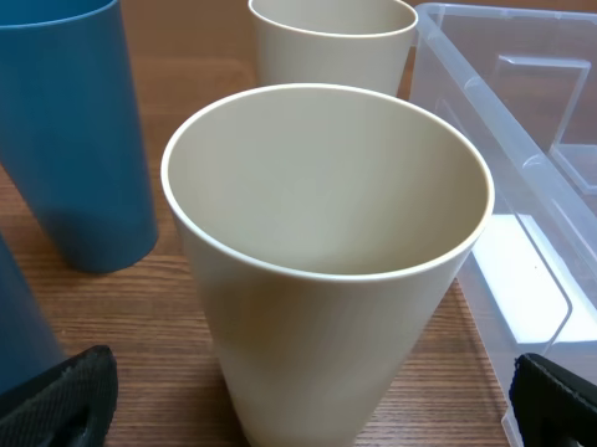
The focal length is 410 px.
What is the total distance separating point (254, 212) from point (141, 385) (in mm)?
136

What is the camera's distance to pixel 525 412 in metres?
0.09

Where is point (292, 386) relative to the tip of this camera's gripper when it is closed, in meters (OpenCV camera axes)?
(-0.005, 0.014, 0.025)

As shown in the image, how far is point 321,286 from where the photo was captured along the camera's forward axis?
0.273ft

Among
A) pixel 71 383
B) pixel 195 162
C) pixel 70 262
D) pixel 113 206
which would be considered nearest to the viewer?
pixel 71 383

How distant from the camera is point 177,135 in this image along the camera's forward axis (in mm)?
115

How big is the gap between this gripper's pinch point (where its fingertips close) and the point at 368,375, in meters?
0.03

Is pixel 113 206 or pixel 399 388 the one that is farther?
pixel 113 206

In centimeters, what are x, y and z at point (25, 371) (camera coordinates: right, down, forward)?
(-9.2, 5.0, 13.9)

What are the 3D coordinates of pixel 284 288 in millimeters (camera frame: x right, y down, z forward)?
(-3, 14, 87)

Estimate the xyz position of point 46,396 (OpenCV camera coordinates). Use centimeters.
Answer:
(-4.5, 3.1, 7.3)

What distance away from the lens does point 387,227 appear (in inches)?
6.38

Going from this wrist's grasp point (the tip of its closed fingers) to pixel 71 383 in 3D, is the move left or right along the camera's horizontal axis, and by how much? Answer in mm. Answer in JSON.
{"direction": "left", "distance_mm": 48}

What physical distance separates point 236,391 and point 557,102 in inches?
16.27

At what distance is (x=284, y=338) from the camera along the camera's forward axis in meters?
0.10

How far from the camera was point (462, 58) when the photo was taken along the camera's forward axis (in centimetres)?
25.4

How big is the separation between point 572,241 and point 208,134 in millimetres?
135

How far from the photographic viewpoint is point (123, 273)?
0.28m

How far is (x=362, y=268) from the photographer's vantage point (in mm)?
179

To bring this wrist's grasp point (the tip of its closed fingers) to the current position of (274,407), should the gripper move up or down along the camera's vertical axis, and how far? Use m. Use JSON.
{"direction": "down", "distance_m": 0.029}

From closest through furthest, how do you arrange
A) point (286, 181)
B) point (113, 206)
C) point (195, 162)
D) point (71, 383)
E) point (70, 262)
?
point (71, 383) → point (195, 162) → point (286, 181) → point (113, 206) → point (70, 262)

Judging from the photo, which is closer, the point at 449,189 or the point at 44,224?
the point at 449,189

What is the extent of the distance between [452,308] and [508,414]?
0.07 meters

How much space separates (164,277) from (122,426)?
99 millimetres

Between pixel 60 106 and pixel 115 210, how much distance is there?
7.5cm

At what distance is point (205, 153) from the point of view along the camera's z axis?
13.0 centimetres
